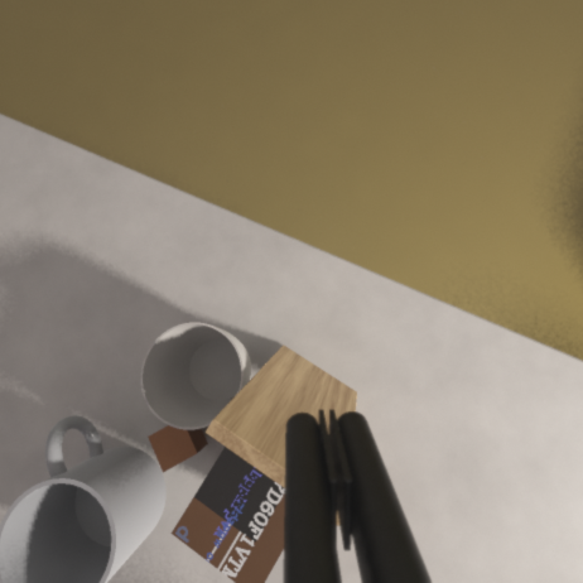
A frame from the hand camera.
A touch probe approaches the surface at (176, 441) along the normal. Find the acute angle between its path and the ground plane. 90 degrees.
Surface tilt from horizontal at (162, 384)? 86 degrees.
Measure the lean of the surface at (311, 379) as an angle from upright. 18 degrees.
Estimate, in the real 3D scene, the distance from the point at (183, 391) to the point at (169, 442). 3.9 cm.
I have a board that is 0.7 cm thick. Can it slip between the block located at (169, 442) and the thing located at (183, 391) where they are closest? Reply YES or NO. YES.
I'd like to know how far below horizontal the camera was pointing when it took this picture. 80 degrees.
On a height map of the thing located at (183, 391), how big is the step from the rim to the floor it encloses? 7.5 cm.
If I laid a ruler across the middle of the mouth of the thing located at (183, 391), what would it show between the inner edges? 6.9 cm.
